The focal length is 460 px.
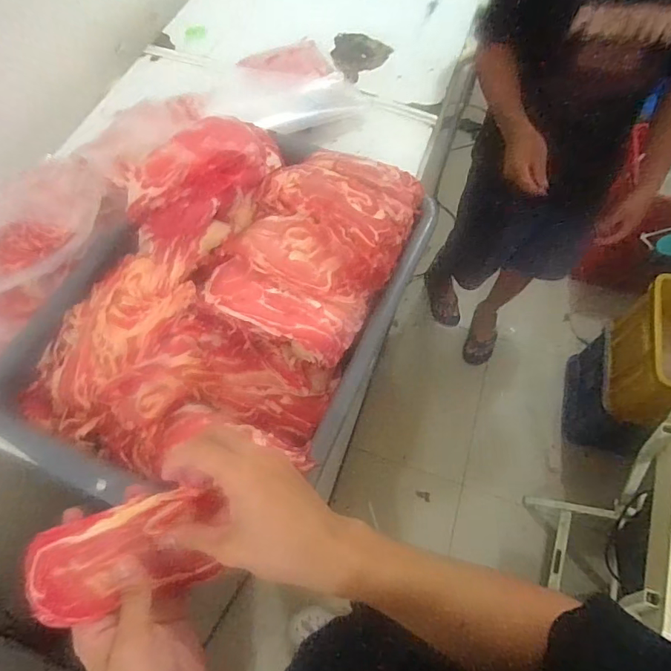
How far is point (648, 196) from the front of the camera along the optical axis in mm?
1020

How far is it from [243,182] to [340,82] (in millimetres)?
462

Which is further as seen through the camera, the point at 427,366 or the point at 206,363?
the point at 427,366

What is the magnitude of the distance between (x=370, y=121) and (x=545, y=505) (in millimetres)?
1260

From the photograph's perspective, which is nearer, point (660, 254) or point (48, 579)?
point (48, 579)

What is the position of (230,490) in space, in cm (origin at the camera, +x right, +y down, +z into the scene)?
(-7.7, 11.3, 33.3)

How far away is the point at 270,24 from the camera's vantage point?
40.72 inches

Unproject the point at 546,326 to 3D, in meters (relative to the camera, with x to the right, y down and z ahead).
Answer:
(0.791, -0.035, 1.737)

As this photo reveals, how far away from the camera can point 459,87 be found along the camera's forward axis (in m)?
2.01

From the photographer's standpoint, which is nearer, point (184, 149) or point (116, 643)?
point (116, 643)

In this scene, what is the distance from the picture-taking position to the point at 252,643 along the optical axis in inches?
53.50

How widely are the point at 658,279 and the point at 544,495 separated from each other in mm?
750

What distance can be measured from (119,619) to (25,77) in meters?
0.97

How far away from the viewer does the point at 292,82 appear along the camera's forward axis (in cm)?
86.6

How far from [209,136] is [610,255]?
1.53 metres

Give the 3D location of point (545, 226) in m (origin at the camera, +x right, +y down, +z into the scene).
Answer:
(0.681, -0.353, 1.498)

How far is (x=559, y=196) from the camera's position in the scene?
1457 mm

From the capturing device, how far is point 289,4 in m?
1.07

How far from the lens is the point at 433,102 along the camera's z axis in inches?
36.43

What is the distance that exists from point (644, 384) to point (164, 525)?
52.08 inches

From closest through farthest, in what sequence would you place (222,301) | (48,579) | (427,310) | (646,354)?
(48,579) < (222,301) < (646,354) < (427,310)

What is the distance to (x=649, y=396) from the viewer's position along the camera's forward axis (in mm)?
1255

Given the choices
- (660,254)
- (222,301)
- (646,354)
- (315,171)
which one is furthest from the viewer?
(660,254)
